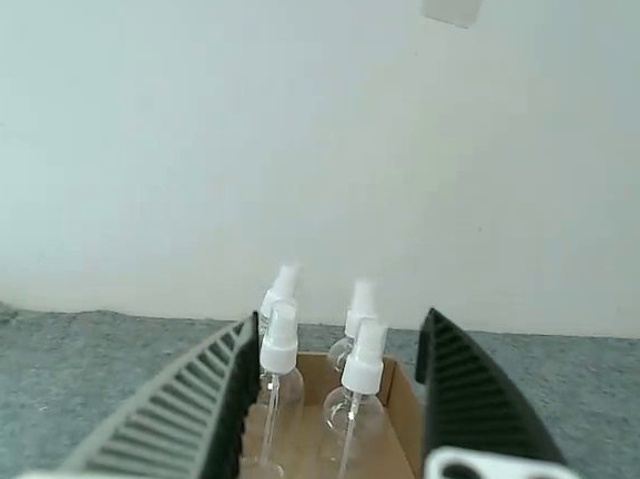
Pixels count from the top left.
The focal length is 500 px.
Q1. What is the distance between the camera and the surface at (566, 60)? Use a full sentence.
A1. In camera coordinates, the surface at (566, 60) has a depth of 47.4 centimeters.

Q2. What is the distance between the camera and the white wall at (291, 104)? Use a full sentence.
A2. In camera coordinates, the white wall at (291, 104) has a depth of 47.3 centimeters.

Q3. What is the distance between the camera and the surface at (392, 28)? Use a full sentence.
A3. In camera coordinates, the surface at (392, 28) has a depth of 45.2 centimeters.

